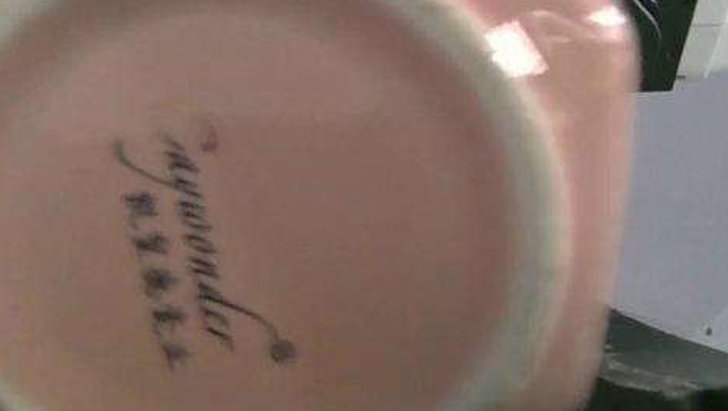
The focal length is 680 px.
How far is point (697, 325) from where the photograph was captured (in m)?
0.822

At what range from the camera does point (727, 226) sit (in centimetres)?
75.9

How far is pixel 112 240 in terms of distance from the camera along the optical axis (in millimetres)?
49

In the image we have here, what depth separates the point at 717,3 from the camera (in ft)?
0.919

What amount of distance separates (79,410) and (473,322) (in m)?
0.031

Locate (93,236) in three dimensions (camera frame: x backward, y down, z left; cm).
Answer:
(-4.8, 0.2, 2.0)

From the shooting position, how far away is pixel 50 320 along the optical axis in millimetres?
50

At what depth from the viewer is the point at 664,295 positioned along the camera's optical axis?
810 millimetres

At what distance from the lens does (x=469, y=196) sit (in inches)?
1.98

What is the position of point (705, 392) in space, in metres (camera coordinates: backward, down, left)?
(-0.058, 0.015, -0.027)

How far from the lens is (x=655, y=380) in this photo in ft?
0.221

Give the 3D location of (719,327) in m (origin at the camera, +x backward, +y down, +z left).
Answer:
(-0.472, 0.078, -0.231)

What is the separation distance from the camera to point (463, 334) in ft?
0.172
